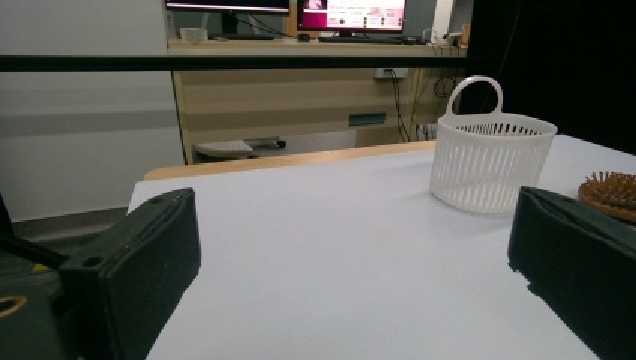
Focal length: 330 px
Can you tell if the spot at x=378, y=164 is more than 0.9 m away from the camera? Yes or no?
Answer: No
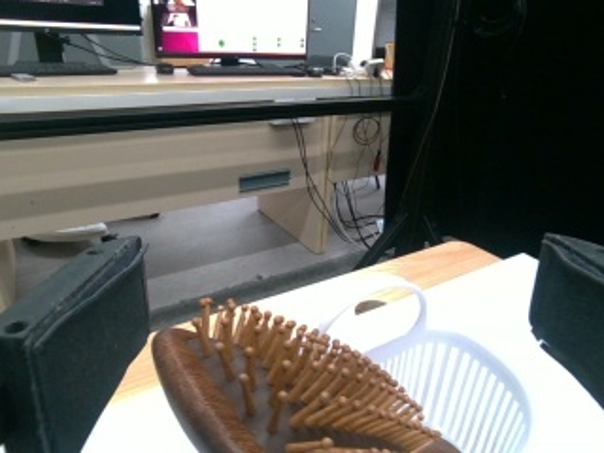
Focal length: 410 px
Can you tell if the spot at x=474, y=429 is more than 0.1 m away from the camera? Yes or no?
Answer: Yes
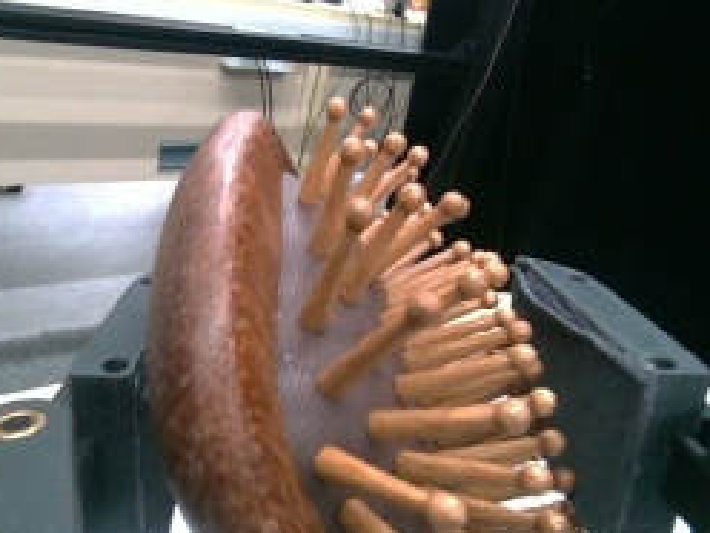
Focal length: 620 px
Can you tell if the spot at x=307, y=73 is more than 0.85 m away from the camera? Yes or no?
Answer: Yes
